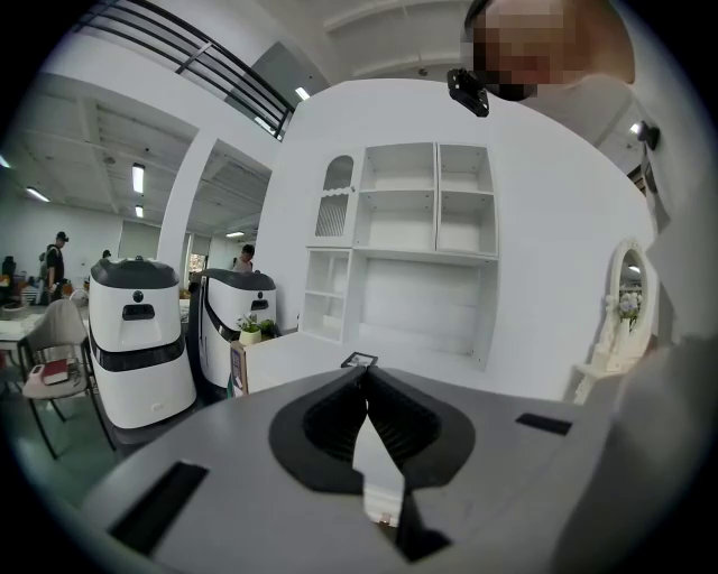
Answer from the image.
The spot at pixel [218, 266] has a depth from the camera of 506.1 cm.
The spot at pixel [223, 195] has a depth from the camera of 250.7 cm.
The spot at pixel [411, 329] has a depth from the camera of 100.8 cm.
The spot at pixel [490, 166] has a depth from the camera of 62.4 cm.
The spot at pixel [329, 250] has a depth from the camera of 89.1 cm.
